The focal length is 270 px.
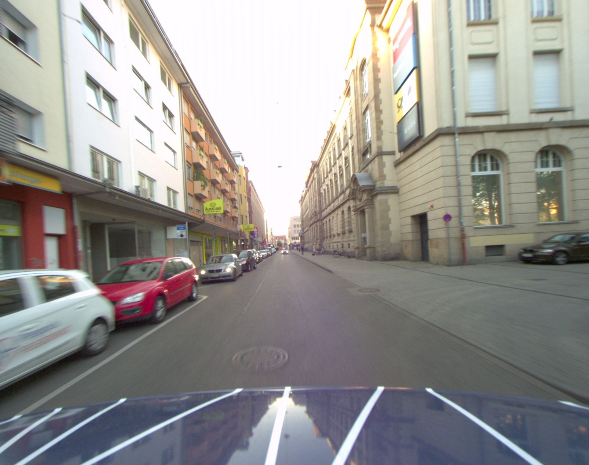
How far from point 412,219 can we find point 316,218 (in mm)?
38781

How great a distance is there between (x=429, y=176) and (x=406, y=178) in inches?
114

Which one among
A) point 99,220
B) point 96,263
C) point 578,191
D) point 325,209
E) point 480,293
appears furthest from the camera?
point 325,209

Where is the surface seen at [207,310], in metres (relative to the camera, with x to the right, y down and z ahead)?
(-2.47, 2.24, 7.65)

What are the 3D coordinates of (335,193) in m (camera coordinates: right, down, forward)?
(5.90, -5.58, 40.55)

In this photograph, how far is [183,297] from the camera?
7.69m

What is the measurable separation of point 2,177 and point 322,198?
159ft

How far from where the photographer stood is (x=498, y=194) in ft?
51.6

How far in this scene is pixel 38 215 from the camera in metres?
8.50

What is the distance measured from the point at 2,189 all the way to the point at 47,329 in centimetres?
506

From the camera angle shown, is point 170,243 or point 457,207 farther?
point 170,243

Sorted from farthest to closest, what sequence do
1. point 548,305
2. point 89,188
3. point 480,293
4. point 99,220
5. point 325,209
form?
point 325,209 → point 99,220 → point 89,188 → point 480,293 → point 548,305

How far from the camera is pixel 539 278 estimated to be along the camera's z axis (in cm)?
1014

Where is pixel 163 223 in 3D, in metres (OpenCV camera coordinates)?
(-8.58, -0.54, 17.87)

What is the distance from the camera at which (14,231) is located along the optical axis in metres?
7.85

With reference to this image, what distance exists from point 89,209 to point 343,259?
20.5 metres

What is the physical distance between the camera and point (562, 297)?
7.04 metres

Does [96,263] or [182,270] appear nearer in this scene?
[182,270]

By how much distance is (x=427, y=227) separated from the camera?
17.8 metres

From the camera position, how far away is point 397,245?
2010cm

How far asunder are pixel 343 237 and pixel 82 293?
3308 centimetres

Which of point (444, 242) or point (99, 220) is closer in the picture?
point (99, 220)

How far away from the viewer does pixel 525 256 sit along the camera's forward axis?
13079mm
